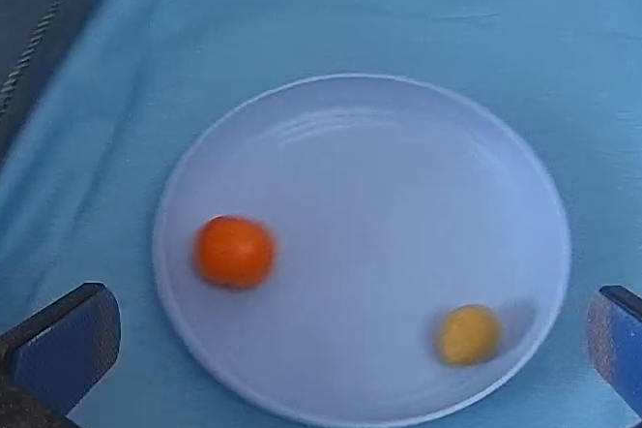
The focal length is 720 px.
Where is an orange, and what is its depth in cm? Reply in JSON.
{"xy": [235, 250], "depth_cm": 31.1}
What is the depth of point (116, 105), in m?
0.401
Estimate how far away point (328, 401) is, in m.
0.292
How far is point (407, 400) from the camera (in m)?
0.293
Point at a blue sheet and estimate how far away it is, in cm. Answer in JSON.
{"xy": [627, 45], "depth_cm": 44.8}
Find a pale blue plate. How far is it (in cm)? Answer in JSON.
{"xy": [402, 202], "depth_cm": 35.9}
